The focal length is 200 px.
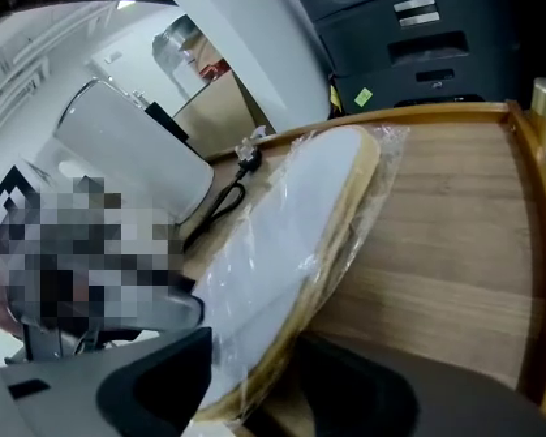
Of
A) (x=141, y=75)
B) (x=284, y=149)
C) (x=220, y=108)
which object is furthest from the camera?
(x=141, y=75)

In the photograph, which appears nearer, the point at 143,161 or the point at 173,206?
the point at 143,161

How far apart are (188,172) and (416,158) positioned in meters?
0.313

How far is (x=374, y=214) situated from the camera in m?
0.138

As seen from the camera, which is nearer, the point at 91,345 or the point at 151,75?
the point at 91,345

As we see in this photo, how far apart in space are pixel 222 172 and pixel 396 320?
323 mm

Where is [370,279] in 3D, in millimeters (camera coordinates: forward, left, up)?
(115, -63, -38)

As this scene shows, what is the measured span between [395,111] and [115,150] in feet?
1.146

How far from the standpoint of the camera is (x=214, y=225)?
258 mm

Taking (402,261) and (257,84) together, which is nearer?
(402,261)

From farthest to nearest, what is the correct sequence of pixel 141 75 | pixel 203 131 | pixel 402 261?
pixel 141 75 → pixel 203 131 → pixel 402 261

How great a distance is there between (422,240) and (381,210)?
37mm

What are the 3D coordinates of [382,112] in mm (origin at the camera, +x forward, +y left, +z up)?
(172, -107, 105)

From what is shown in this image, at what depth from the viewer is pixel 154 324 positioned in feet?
0.360

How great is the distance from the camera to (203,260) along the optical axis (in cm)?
22.8

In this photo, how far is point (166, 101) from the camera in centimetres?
272.0

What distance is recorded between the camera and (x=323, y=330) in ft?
0.368

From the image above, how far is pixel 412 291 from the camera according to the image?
97 millimetres

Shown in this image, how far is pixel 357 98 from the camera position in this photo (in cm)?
56.6

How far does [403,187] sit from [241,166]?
0.673ft

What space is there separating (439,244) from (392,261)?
31 mm

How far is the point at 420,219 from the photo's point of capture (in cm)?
11.7

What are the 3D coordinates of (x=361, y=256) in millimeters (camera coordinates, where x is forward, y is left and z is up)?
(127, -60, -25)
